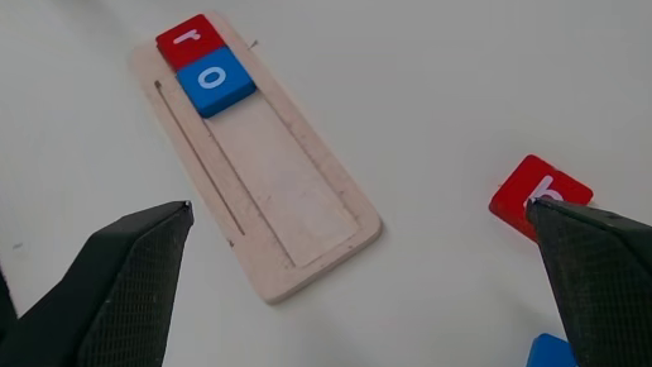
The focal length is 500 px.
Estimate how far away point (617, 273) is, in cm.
7.4
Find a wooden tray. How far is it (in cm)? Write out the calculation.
Pixel: (292, 214)
Edge pixels: (193, 183), (304, 119)
Apparent size = √((304 − 193)² + (183 − 119)²) = 128 px
Real size ≈ 6.0 cm
Depth = focal length × real size ÷ apparent size = 500 × 6.0 ÷ 128 = 23.4 cm
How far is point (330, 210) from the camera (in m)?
0.215
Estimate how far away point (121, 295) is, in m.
0.067
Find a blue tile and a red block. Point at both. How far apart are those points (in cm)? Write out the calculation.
Blue tile: at (216, 81), depth ≈ 25.0 cm
Red block: at (191, 41), depth ≈ 26.8 cm
Difference in the image plane ≈ 3.0 cm
Depth difference = 26.8 − 25.0 = 1.8 cm
Straight-line distance = √(difference in the image plane² + depth difference²) = √(3.0² + 1.8²) = 3.5 cm
